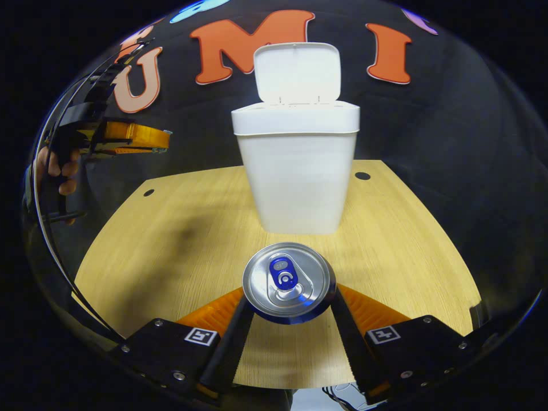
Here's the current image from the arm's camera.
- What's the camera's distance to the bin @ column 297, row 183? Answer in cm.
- about 31.6 centimeters
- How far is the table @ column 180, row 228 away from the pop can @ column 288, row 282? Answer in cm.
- about 44.6 centimeters
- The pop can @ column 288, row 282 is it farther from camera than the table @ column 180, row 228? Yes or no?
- no
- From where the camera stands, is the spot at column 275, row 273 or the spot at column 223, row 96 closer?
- the spot at column 275, row 273
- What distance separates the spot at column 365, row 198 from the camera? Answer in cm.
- about 46.6 centimeters
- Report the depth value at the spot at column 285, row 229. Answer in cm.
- about 39.9 centimeters
